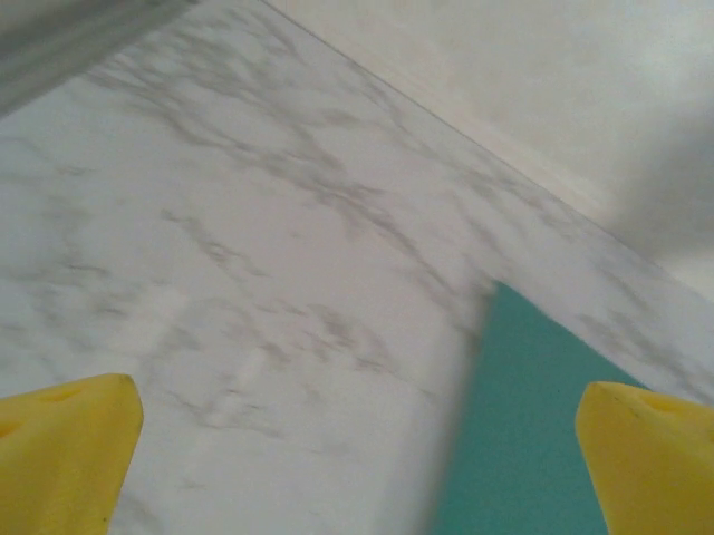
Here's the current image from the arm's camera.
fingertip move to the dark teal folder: 12.9 centimeters to the right, then 25.5 centimeters down, then 15.6 centimeters forward
